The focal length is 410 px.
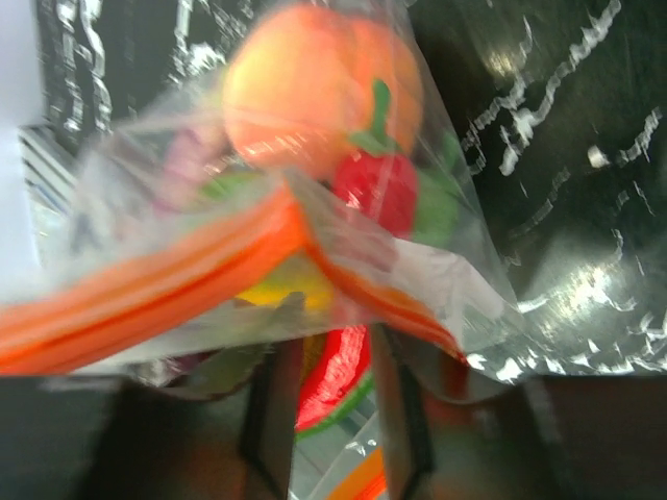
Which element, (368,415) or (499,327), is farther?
(368,415)

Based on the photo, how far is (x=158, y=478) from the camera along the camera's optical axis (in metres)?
0.040

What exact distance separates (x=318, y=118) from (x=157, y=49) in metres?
0.214

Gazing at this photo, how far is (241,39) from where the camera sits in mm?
245

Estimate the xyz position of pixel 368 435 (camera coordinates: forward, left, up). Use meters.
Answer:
(0.289, -0.022, -0.129)

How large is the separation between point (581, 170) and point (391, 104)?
0.082 metres

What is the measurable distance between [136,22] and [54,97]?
180 mm

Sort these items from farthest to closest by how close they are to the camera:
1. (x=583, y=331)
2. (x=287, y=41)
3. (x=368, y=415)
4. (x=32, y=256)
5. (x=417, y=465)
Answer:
(x=32, y=256) > (x=368, y=415) > (x=583, y=331) > (x=287, y=41) > (x=417, y=465)

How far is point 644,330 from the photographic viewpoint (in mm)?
168

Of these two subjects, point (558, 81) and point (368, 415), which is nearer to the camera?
point (558, 81)

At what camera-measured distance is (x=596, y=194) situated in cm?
16.3

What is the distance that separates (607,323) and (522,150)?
8.4cm

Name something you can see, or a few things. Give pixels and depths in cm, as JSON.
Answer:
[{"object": "orange fruit", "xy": [313, 89], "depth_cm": 14.8}]

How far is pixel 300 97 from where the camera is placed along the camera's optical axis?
0.487 ft

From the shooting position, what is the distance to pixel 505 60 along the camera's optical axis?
167 mm

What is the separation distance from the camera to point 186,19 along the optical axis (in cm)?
26.6

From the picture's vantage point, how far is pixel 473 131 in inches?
7.20

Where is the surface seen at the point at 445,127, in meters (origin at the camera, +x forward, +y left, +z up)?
(0.189, -0.050, 0.059)
